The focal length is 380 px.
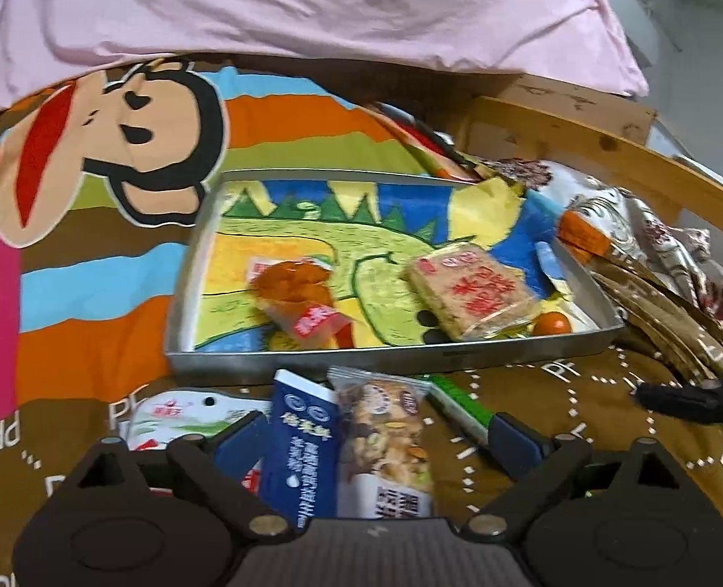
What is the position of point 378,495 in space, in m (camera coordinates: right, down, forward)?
(0.007, 0.084, 0.141)

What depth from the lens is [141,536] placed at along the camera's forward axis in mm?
46

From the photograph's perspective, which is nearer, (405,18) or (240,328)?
(240,328)

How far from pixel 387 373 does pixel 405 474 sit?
9.0 centimetres

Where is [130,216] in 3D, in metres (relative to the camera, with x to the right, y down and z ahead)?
(-0.227, -0.080, 0.312)

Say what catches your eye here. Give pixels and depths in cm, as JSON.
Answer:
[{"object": "brown blanket", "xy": [551, 394], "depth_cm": 22.7}]

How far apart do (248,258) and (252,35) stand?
1.340 feet

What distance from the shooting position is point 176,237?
12.60 inches

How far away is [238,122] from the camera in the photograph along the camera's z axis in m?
0.421

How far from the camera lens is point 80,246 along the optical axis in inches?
10.35

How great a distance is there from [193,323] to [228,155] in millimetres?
238

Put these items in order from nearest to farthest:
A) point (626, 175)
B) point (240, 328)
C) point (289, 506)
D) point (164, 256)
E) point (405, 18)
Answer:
point (289, 506) < point (240, 328) < point (164, 256) < point (626, 175) < point (405, 18)

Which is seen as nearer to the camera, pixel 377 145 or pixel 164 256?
pixel 164 256

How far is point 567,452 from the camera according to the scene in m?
0.079

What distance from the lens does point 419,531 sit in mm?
55

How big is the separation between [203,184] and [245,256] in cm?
12.9

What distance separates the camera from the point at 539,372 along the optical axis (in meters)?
0.248

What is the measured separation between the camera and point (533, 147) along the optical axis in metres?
0.568
